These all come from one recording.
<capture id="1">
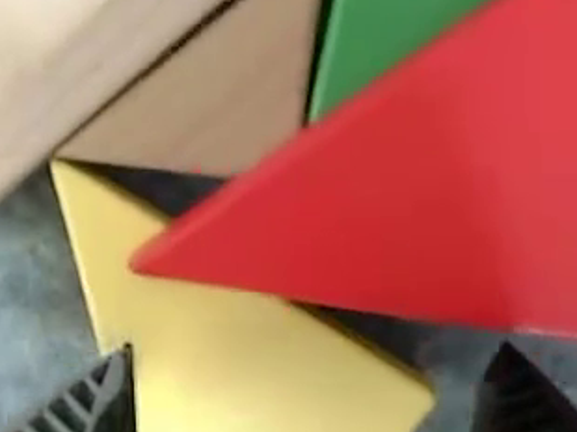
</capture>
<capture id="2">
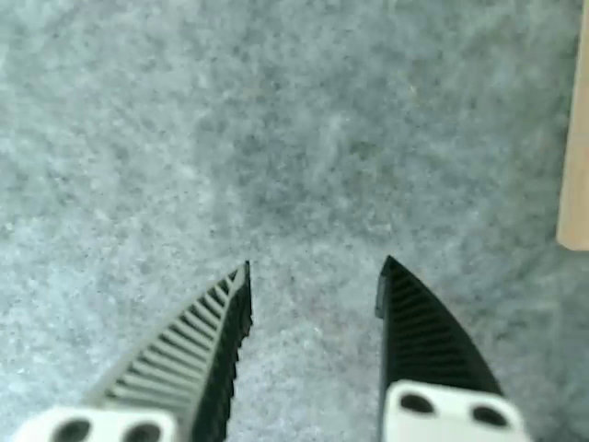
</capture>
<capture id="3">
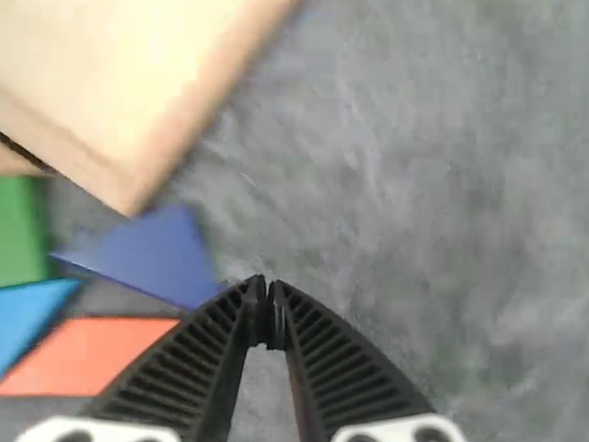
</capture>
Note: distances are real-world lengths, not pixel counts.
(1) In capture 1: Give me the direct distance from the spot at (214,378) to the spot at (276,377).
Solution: 0.9 cm
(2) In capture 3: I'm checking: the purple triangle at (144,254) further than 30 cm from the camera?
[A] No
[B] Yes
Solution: A
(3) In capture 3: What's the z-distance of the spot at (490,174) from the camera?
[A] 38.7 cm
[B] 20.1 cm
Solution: B
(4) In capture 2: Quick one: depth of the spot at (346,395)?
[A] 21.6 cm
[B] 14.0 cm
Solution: B
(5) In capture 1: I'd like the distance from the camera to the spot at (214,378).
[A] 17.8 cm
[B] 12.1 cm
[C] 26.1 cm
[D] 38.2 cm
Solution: B
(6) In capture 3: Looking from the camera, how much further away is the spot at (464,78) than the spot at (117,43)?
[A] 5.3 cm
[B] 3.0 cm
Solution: B
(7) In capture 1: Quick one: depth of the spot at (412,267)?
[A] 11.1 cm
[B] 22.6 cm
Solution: A
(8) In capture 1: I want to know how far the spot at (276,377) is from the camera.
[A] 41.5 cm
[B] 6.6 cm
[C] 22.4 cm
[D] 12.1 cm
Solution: D
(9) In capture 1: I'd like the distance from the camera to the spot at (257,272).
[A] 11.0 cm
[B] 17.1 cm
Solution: A
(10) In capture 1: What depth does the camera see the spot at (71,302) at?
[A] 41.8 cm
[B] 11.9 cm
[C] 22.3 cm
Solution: B
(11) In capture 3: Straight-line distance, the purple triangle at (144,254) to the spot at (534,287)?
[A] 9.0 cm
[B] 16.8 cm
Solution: B
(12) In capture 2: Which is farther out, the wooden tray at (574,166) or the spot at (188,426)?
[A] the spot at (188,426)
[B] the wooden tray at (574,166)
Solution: B
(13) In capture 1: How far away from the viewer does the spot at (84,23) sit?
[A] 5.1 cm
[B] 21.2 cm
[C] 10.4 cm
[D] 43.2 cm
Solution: C
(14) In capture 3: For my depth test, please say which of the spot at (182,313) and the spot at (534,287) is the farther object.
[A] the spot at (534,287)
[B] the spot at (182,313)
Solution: A
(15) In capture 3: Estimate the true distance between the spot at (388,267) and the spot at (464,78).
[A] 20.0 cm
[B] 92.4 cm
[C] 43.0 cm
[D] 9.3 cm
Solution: D
